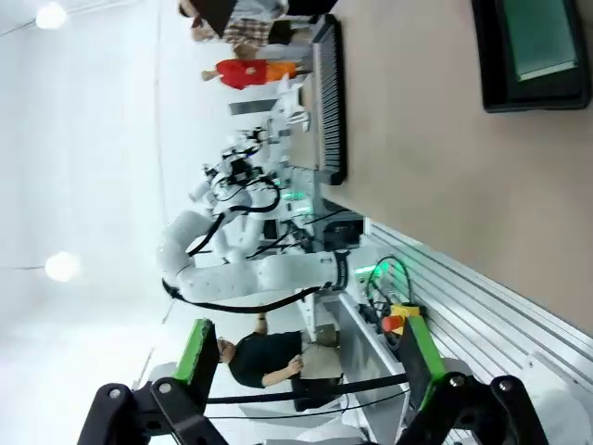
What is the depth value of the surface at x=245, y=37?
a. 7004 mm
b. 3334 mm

b

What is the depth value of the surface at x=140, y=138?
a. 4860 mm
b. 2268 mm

a

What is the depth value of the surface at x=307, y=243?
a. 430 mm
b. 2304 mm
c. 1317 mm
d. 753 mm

b

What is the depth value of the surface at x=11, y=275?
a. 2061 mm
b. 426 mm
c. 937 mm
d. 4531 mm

d

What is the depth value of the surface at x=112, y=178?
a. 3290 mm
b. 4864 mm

b

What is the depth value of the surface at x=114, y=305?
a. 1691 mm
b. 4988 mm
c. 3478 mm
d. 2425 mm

b

